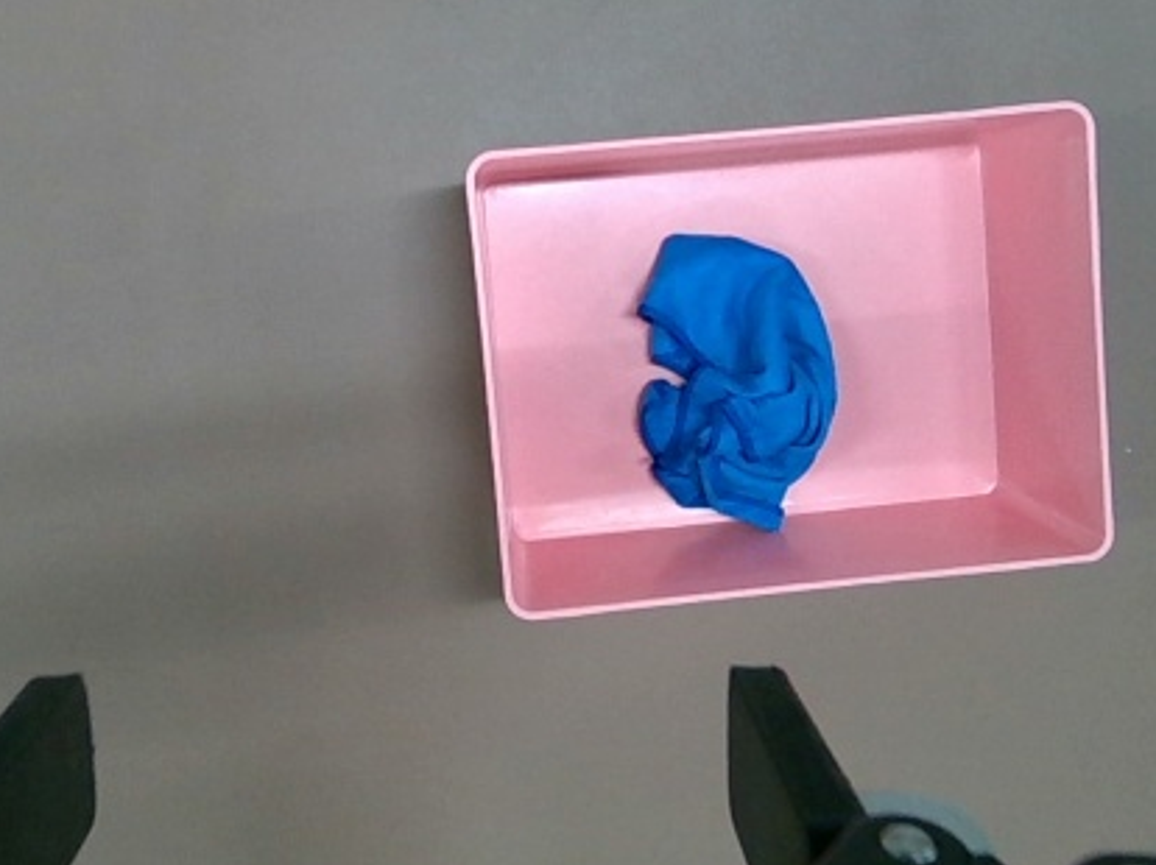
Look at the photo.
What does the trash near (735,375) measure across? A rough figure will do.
11 cm
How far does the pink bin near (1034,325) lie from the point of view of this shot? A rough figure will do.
61 cm
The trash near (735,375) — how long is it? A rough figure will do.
16 cm
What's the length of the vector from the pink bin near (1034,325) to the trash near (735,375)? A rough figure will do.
17 cm
